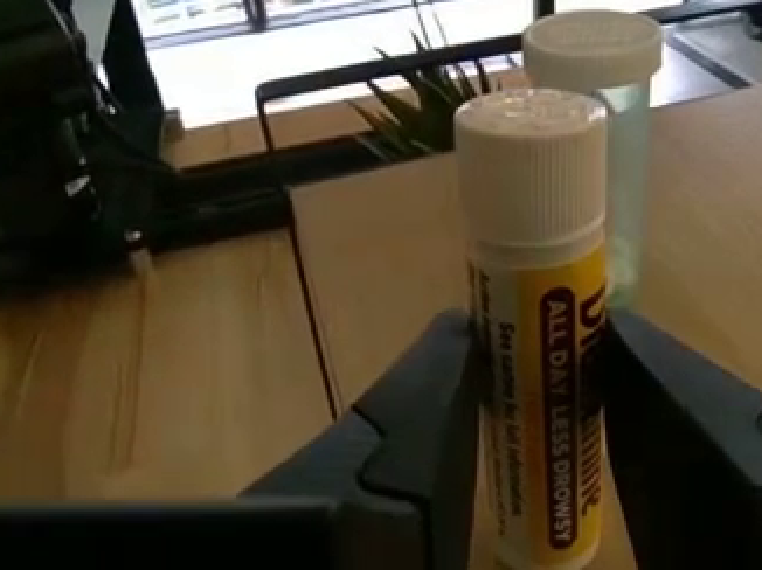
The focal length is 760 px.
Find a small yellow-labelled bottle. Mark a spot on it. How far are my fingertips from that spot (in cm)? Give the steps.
Where the fingertips would meet: at (550, 342), depth: about 10.9 cm
Small yellow-labelled bottle: at (531, 131), depth: about 8.6 cm
Forward = object depth - fingertip depth = 8.6 - 10.9 = -2.3 cm
Right of the fingertips: about -0.4 cm
Down from the fingertips: about -2.8 cm
Total distance = sqrt(forward^2 + right^2 + down^2) = sqrt((-2.3)^2 + (-0.4)^2 + (-2.8)^2) = 3.6 cm
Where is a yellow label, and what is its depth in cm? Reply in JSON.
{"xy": [536, 304], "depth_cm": 9.2}
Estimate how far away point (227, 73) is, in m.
3.09
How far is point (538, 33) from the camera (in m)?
0.14
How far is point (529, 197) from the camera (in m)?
0.09
